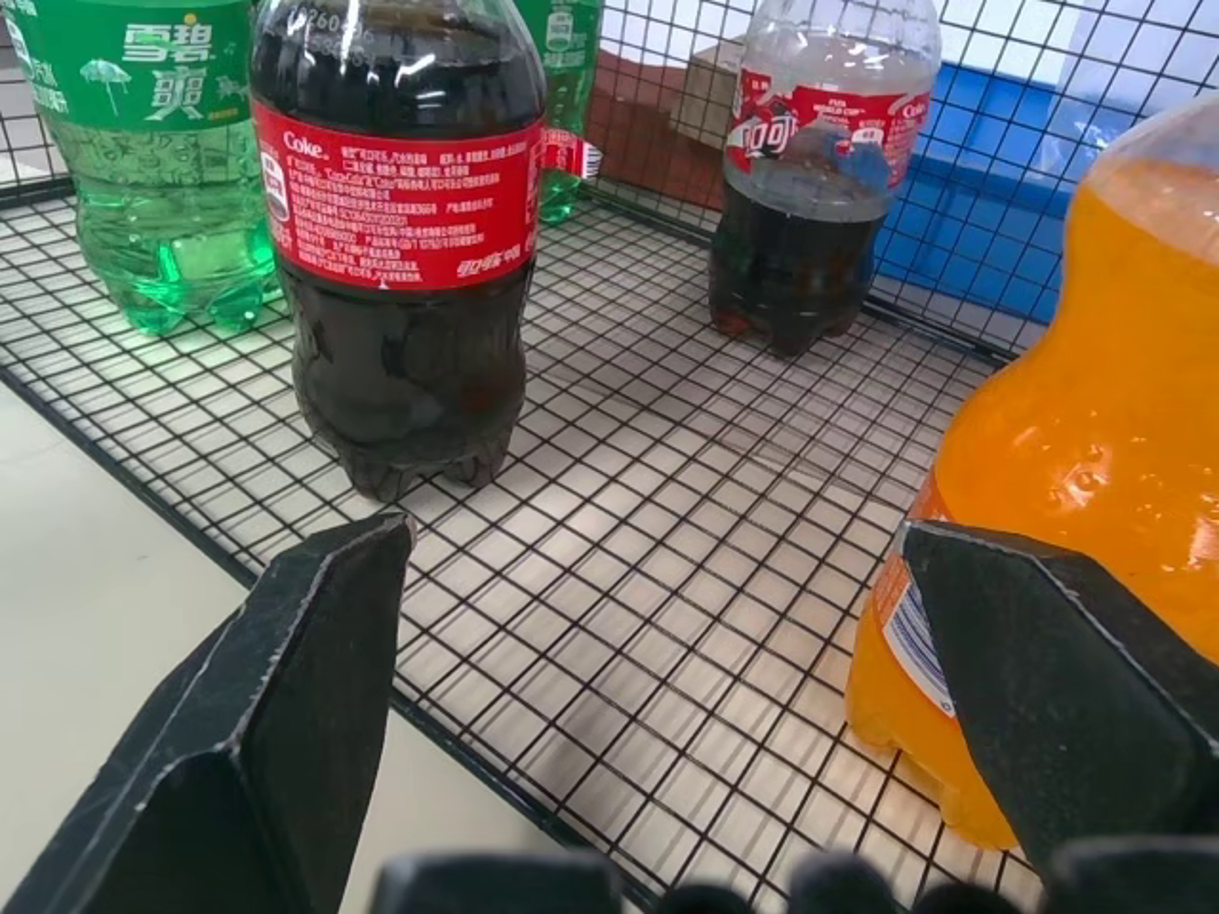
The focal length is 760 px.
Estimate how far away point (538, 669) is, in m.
0.175
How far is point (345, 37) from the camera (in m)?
0.140
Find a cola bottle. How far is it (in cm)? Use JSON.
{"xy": [831, 99], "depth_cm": 23.4}
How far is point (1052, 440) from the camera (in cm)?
11.8
